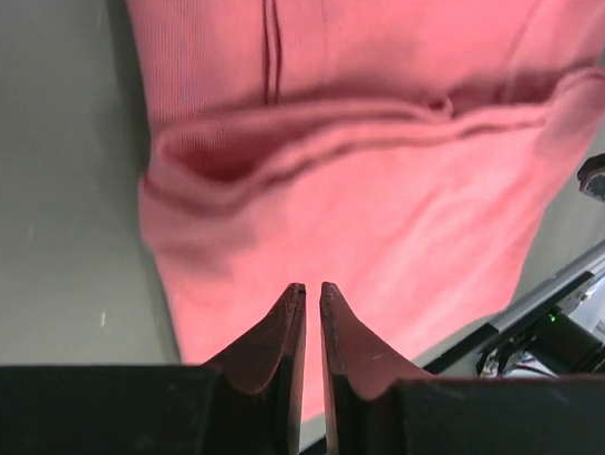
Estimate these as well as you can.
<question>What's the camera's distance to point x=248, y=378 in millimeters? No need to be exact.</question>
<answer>Depth: 71 millimeters.</answer>
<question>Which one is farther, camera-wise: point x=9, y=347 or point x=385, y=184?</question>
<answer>Point x=385, y=184 is the farther one.</answer>
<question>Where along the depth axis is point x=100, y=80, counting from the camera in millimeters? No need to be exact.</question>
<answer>Somewhere near 113 millimeters.</answer>
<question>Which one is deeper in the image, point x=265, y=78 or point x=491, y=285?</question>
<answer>Looks like point x=491, y=285.</answer>
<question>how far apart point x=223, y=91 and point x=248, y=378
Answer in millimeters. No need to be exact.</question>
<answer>That's roughly 86 millimeters.</answer>
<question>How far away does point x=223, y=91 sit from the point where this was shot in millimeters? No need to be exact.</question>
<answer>I'd estimate 126 millimeters.</answer>
